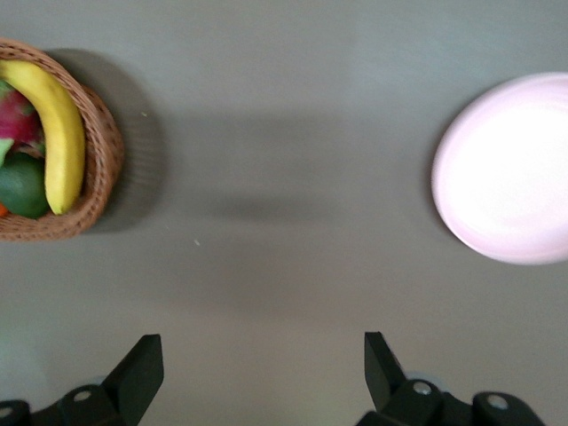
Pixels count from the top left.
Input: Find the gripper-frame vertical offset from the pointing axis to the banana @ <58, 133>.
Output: Up 12.8 centimeters.
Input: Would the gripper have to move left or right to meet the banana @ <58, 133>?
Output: Left.
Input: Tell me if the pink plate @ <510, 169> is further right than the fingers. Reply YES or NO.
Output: YES.
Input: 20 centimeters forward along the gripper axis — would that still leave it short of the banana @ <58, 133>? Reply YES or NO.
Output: YES.
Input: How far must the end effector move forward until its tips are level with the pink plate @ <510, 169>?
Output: 21.3 centimeters.
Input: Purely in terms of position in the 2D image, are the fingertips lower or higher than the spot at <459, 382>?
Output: Higher.
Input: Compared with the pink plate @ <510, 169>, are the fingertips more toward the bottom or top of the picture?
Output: Bottom.
